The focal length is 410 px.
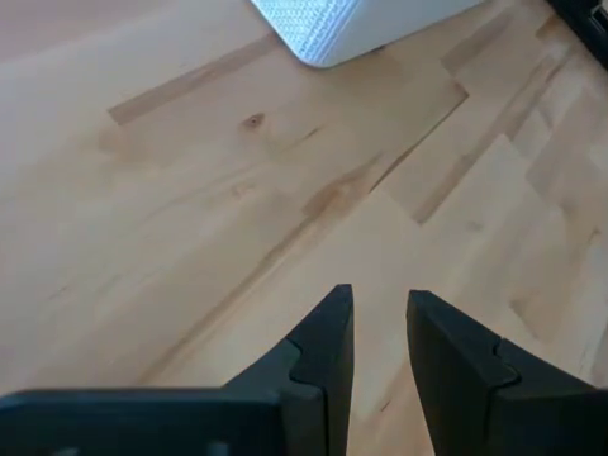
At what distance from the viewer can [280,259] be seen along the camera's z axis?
9.30 inches

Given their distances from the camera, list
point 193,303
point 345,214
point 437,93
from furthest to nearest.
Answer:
point 437,93
point 345,214
point 193,303

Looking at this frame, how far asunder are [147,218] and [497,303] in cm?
23.6

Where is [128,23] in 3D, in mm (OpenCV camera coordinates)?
(-104, -123, 257)

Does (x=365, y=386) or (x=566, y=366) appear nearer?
(x=365, y=386)

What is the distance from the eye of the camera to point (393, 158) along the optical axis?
29.6cm

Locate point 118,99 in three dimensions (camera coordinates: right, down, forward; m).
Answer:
(-0.102, -0.071, 0.237)

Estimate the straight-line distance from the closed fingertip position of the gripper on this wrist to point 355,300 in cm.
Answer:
13.8

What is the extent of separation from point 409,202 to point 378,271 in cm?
6.2

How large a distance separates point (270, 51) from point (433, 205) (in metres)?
0.160

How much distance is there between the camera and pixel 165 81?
0.251 m

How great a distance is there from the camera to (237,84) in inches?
10.62

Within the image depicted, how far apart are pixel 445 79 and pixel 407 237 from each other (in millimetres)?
169

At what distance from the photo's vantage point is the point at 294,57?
29.6cm

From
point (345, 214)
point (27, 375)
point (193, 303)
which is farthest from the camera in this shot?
point (345, 214)

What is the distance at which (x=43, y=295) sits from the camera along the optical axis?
0.191 metres

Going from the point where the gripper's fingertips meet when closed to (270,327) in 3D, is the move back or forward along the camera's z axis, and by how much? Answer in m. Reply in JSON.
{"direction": "forward", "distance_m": 0.112}

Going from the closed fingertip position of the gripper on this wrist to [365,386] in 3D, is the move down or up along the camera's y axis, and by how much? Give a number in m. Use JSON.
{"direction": "down", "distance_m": 0.069}

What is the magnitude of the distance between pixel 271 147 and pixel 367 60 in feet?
0.416

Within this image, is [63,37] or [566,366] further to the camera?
[566,366]

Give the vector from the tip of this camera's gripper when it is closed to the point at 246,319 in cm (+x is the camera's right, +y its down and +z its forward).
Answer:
(-5.0, 2.8, 11.0)

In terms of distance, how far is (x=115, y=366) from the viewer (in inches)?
7.47

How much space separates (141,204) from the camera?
22.0 cm

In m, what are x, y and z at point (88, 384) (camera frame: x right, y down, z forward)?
(-0.092, 0.067, 0.184)

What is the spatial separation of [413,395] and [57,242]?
0.667 feet

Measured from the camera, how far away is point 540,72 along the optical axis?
0.428 metres

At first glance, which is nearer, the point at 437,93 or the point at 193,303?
the point at 193,303
